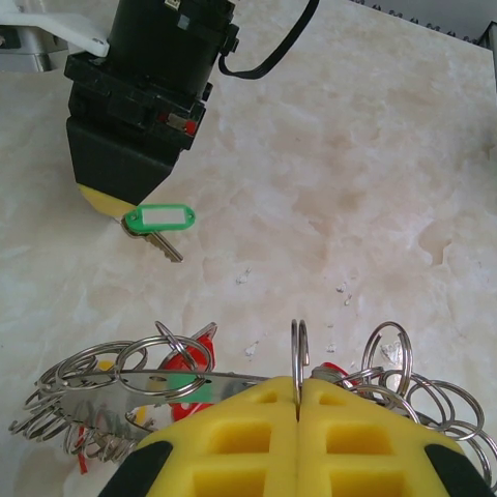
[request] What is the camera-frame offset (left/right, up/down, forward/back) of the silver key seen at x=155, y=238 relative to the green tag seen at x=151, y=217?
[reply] right 0.2 centimeters; down 1.4 centimeters; forward 0.3 centimeters
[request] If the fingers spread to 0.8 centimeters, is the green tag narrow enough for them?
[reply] nope
